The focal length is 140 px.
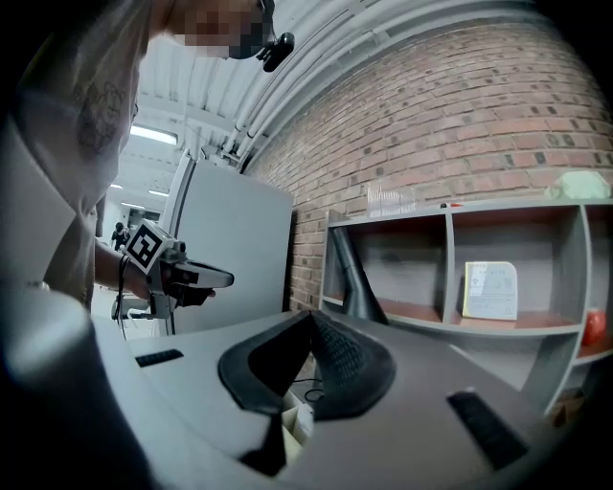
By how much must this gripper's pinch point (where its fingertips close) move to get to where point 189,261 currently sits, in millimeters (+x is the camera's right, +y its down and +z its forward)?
(-232, -12, 127)

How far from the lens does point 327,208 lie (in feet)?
2.166

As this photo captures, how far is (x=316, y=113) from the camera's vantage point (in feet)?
2.885

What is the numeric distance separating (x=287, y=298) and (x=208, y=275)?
646 mm

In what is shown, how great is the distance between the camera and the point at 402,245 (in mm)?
382

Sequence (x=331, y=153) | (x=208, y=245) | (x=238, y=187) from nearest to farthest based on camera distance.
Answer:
(x=208, y=245), (x=238, y=187), (x=331, y=153)

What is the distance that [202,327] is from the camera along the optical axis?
441 mm

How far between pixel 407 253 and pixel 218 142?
304.9 cm

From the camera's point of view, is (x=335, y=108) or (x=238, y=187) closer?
(x=238, y=187)

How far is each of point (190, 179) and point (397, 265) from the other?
0.788 m

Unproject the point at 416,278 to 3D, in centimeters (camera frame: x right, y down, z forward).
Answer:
(29.3, 10.5, 33.9)

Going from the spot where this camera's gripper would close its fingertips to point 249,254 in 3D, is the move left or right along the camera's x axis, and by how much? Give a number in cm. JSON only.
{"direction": "left", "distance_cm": 25.9}

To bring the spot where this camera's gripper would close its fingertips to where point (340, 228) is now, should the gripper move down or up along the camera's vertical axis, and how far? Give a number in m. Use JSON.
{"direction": "up", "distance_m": 0.085}

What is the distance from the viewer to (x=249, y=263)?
0.599 metres

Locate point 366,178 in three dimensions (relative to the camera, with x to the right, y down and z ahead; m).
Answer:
(0.220, -0.246, 0.519)

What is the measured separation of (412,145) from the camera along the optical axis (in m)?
0.382

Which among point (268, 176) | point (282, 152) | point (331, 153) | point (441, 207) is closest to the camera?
point (441, 207)

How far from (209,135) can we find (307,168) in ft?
7.642

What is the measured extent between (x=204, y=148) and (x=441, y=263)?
3081 millimetres

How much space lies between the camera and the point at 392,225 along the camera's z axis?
0.336 m

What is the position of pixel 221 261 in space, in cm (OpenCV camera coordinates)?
(-35.5, 8.3, 52.1)

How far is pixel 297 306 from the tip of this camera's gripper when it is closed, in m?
0.687

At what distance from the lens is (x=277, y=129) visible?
1.474 metres

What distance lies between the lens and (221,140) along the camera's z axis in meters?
1.947

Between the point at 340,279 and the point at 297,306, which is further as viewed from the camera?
the point at 297,306

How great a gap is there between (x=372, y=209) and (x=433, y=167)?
256 millimetres

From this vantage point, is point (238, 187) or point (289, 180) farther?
point (289, 180)
